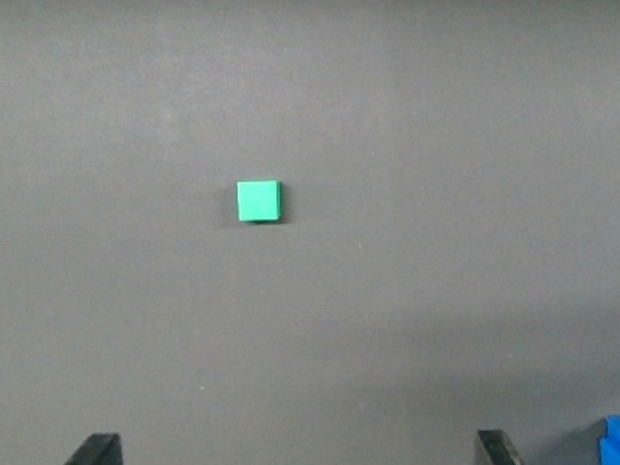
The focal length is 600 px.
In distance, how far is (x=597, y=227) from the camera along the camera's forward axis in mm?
568

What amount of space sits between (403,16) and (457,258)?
23.3cm

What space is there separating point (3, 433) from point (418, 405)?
0.418 m

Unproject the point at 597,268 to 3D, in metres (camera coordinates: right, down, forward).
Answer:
(0.280, 0.035, 0.572)

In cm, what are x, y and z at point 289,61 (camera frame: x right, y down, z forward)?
(-1.8, -15.9, 56.6)

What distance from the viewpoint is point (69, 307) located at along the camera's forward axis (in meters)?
0.598

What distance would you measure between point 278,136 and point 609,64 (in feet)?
1.044

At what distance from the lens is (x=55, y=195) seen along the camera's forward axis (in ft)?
1.928

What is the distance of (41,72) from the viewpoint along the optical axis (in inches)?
22.72

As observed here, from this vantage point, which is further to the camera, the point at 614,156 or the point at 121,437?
the point at 121,437

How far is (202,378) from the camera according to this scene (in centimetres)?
60.0

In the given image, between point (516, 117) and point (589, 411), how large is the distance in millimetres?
301

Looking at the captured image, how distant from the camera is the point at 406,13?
1.827ft

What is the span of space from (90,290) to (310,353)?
0.223 m

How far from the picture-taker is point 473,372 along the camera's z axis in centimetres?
58.7

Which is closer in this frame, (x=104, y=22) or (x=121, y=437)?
(x=104, y=22)

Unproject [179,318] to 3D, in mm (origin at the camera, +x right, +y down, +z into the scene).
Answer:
(-127, 84, 594)

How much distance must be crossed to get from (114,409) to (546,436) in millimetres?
435

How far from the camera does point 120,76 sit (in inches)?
22.61

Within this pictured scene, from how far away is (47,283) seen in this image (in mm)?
597
